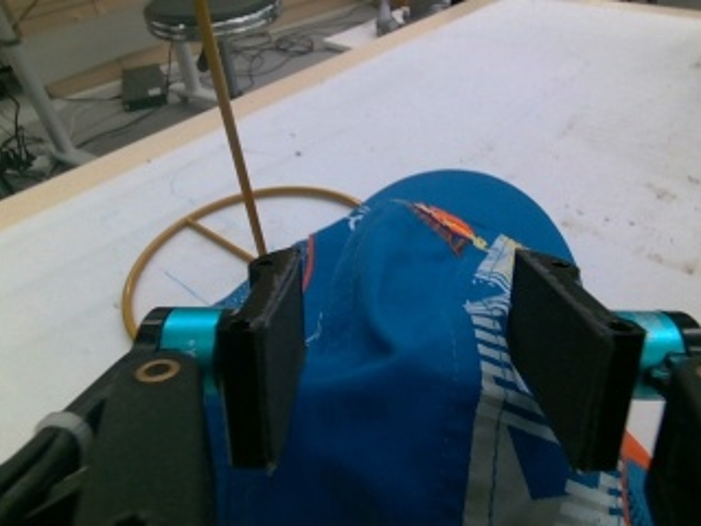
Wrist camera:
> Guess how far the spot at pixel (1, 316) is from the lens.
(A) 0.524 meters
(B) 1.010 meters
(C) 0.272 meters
C
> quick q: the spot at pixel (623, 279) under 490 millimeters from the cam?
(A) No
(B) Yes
B
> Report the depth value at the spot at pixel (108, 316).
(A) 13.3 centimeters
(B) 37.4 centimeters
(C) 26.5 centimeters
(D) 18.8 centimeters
C
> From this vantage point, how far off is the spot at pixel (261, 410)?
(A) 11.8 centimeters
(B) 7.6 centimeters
B
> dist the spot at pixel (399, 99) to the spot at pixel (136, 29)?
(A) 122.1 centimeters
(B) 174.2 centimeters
B
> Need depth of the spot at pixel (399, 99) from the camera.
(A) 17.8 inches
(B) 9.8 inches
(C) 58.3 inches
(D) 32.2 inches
A
